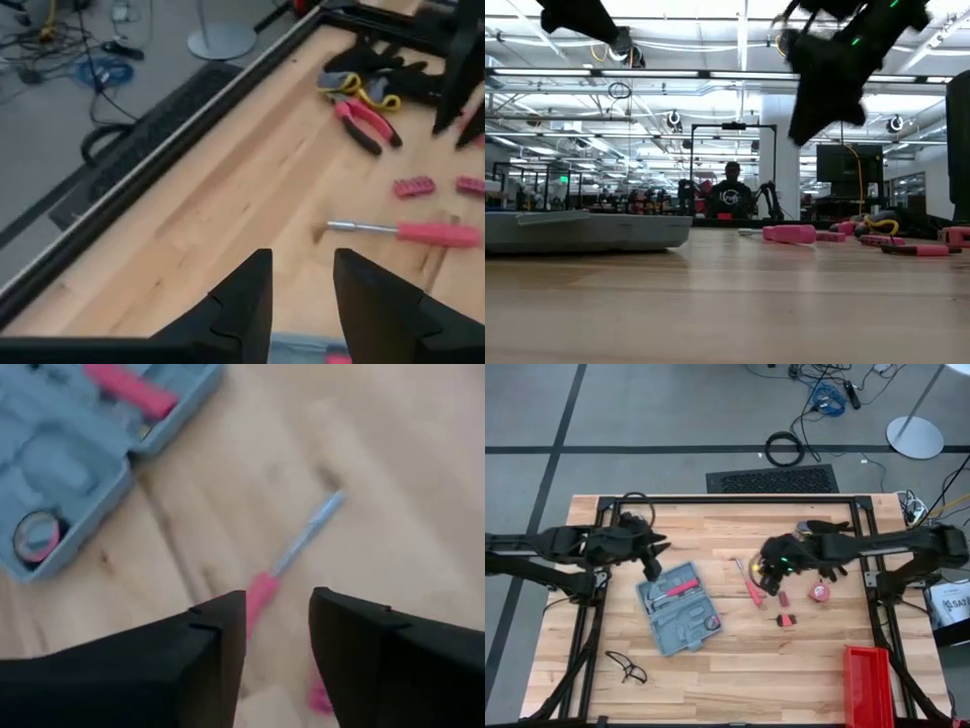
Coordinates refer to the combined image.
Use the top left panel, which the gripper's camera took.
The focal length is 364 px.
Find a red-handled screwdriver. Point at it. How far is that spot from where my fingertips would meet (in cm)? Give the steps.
Where the fingertips would meet: at (307, 268), depth ≈ 11.0 cm
Red-handled screwdriver: at (405, 233), depth ≈ 41.4 cm
Forward = object depth - fingertip depth = 41.4 - 11.0 = 30.4 cm
Right of the fingertips ≈ 13.9 cm
Down from the fingertips ≈ 1.3 cm
Distance = sqrt(forward^2 + right^2 + down^2) = sqrt(30.4^2 + 13.9^2 + 1.3^2) = 33.5 cm
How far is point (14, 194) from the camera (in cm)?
154.4
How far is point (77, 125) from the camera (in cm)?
177.8
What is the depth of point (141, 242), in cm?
43.4
